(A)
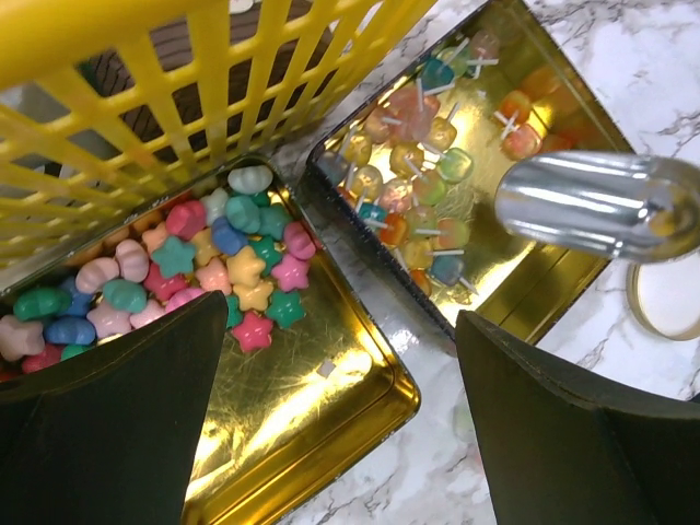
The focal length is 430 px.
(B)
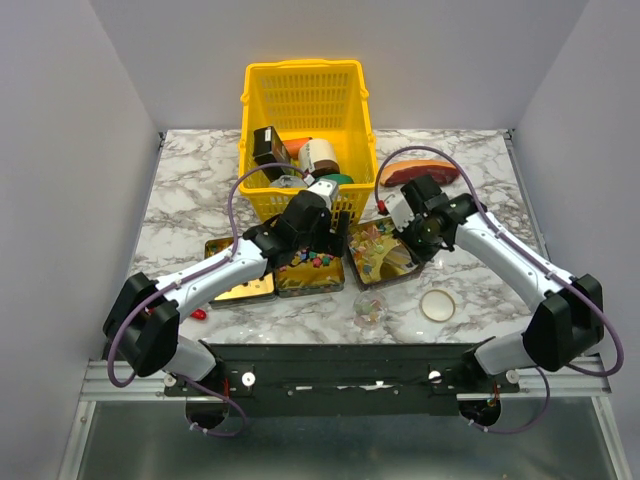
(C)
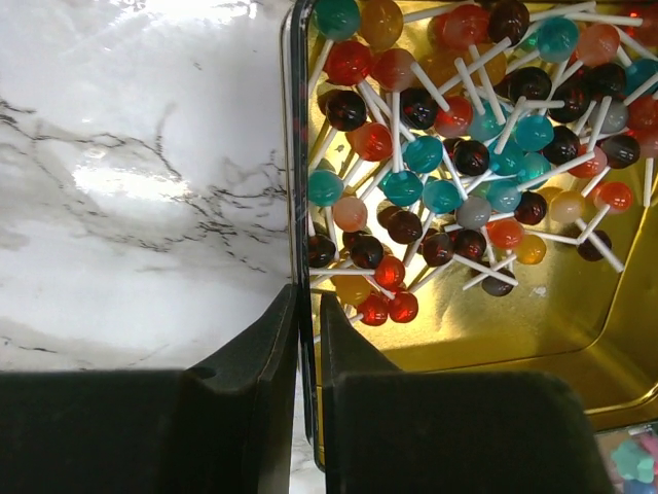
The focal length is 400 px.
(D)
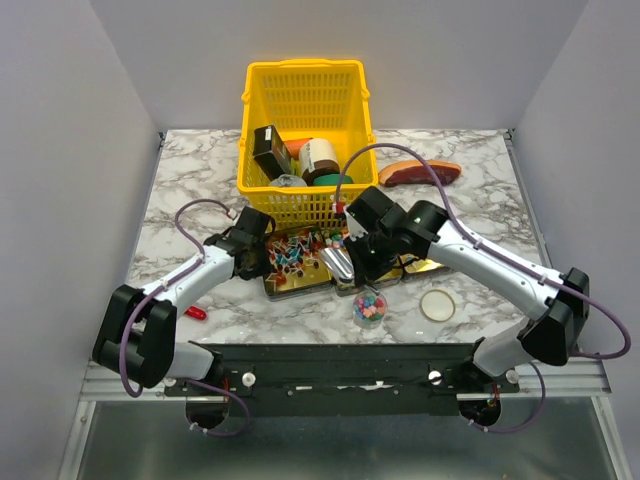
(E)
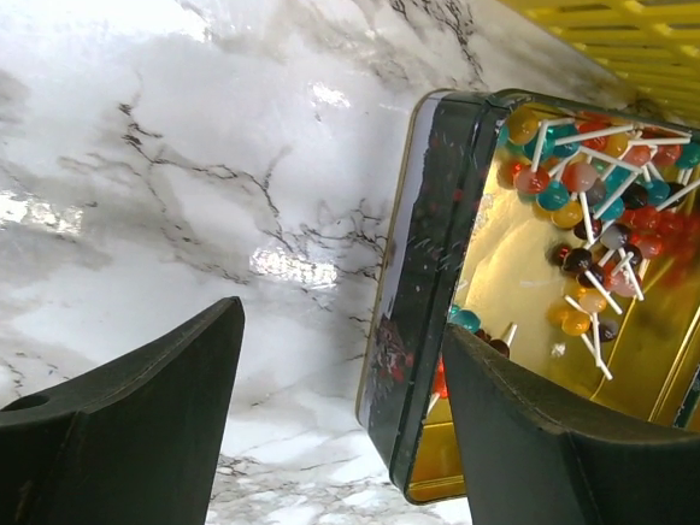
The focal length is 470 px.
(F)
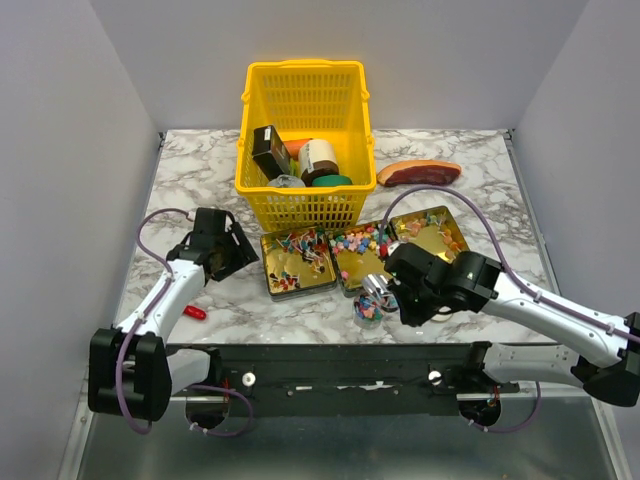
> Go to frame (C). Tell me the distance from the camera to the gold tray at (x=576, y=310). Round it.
21 centimeters
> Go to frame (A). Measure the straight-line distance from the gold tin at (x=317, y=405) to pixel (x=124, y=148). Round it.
19 centimeters
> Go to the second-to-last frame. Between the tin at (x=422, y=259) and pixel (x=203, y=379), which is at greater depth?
the tin at (x=422, y=259)
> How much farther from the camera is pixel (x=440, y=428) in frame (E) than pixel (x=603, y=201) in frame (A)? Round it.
4 centimeters
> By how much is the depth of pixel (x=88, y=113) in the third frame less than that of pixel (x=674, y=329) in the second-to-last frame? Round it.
12 centimeters
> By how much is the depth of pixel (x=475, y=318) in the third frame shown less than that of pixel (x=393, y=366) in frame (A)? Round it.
6 centimeters
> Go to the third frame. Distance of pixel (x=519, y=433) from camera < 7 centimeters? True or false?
true
